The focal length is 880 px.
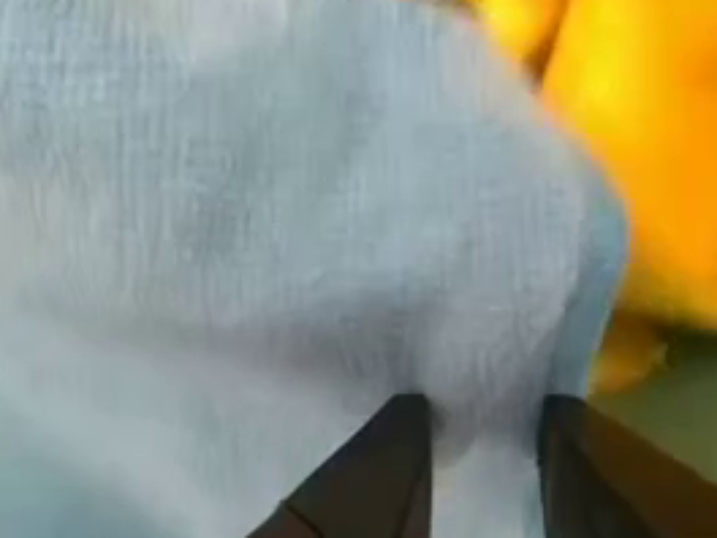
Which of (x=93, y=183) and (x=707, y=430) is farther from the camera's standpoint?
(x=707, y=430)

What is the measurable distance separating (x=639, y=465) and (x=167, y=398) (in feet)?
0.233

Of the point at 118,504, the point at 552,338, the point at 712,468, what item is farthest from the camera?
the point at 712,468

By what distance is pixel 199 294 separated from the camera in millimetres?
121

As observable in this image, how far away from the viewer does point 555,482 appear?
0.091 metres

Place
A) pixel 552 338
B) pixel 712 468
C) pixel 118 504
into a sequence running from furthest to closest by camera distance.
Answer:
pixel 712 468
pixel 118 504
pixel 552 338

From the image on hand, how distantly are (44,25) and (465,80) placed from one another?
56 millimetres

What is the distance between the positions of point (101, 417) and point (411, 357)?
5.0cm

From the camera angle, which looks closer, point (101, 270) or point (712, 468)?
point (101, 270)

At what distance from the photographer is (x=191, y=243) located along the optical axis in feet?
0.394

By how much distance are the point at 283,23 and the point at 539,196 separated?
4.1cm

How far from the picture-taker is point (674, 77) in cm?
16.4

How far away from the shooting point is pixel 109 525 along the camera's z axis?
0.134 metres

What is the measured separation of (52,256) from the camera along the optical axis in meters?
0.125

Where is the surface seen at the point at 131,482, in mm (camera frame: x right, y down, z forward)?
(-34, 32, 131)

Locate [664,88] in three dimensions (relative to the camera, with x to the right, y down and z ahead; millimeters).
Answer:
(58, -34, 165)

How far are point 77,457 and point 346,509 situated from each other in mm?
73

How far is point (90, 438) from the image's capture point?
0.431 feet

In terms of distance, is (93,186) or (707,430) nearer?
(93,186)

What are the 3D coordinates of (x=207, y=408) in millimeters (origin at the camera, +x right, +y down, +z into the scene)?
(-22, 20, 126)

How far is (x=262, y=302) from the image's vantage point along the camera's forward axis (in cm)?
11.8

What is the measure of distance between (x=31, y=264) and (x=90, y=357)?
0.052ft

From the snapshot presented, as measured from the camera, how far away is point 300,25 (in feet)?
0.380
